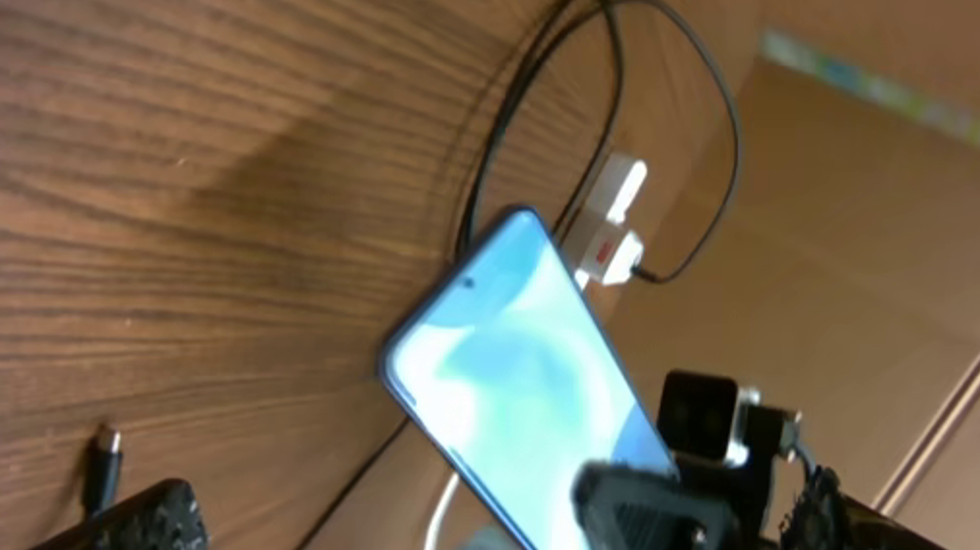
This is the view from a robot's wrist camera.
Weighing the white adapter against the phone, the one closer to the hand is the phone.
